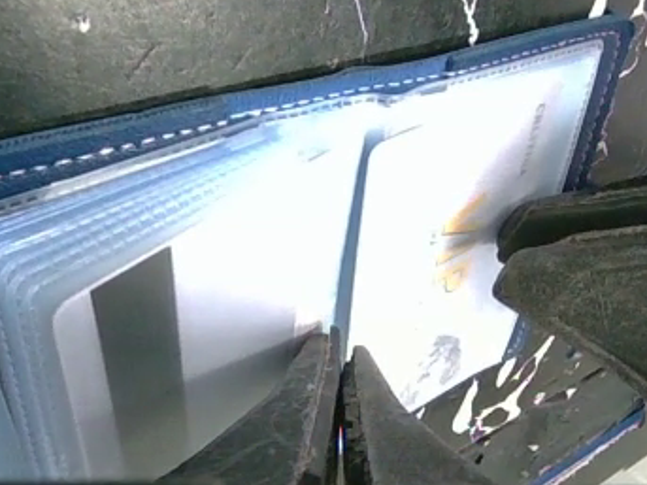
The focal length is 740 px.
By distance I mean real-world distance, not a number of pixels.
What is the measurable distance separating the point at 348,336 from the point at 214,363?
36mm

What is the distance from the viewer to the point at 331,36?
11.8 cm

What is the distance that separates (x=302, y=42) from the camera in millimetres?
115

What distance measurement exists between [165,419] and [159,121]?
55 millimetres

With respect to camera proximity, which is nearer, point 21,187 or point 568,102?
point 21,187

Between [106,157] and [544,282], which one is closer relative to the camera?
[106,157]

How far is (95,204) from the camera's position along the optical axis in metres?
0.100

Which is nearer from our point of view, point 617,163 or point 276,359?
point 276,359

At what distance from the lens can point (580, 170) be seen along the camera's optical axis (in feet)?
0.599

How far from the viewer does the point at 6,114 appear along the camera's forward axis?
0.095 m

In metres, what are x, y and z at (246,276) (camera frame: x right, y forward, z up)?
(-0.013, 0.126, -0.006)

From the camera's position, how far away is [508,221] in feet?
0.559

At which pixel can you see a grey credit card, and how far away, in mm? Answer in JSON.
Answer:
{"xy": [165, 350], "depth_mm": 121}

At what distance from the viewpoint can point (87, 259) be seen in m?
0.099

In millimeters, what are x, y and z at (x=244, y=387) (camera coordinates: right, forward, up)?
(-15, 143, -28)

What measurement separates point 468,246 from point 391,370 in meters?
0.036

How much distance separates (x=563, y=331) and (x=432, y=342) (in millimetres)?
41

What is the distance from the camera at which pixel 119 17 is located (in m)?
0.096
